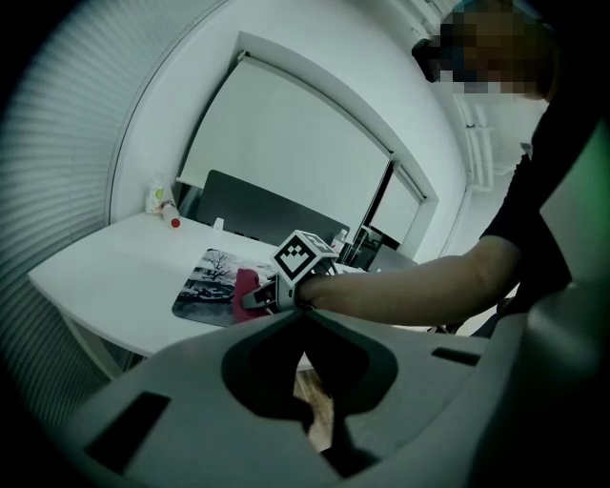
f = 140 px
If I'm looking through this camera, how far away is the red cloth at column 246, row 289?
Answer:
Somewhere near 274 millimeters.
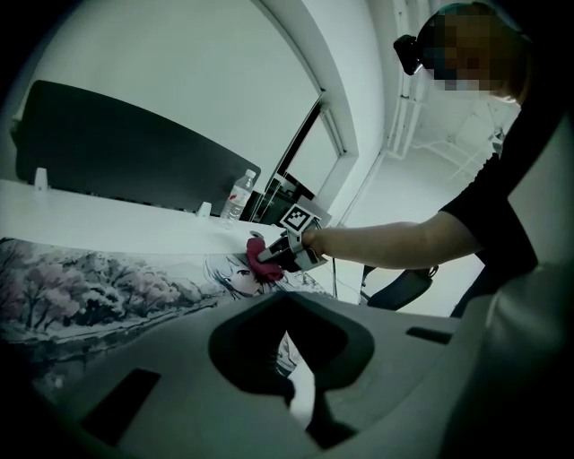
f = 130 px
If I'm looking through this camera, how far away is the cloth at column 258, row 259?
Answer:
Somewhere near 362 millimeters.
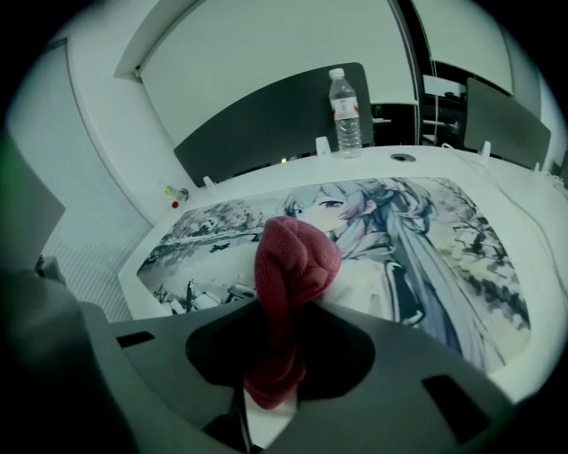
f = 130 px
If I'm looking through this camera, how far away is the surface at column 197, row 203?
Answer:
Somewhere near 518 millimeters.
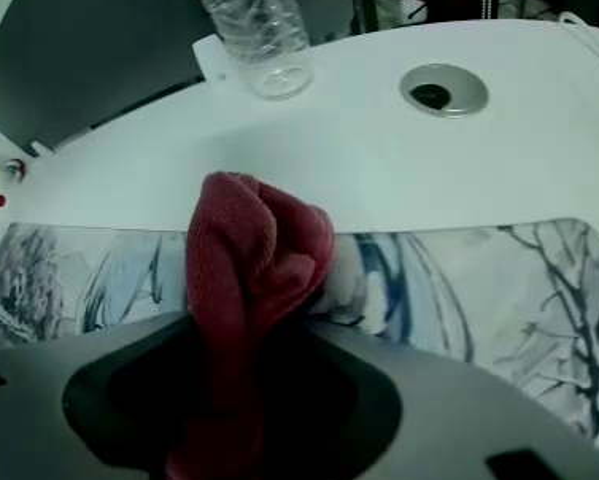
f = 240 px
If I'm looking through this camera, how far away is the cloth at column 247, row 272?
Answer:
Somewhere near 97 millimeters.
